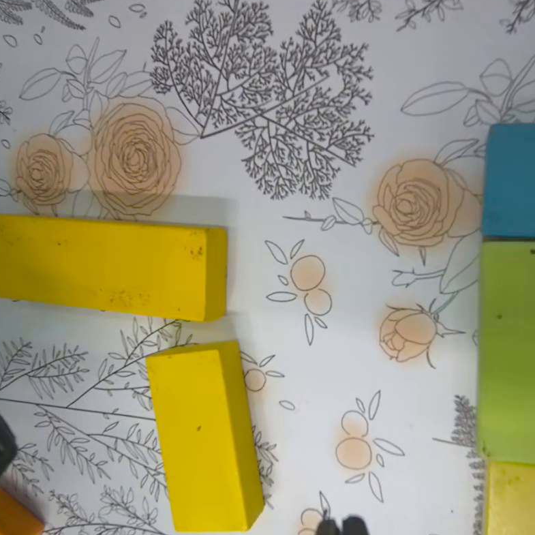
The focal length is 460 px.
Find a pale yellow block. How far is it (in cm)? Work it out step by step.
Position in the image: (139, 269)
Edge pixels: (104, 309), (110, 222)
Apparent size = √((110 − 104)² + (309 − 222)²) = 87 px
True size ≈ 2.9 cm
Distance = focal length × true size ÷ apparent size = 460 × 2.9 ÷ 87 = 15.3 cm
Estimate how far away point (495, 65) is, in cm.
13.9
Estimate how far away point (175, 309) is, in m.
0.156
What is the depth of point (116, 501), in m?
0.187
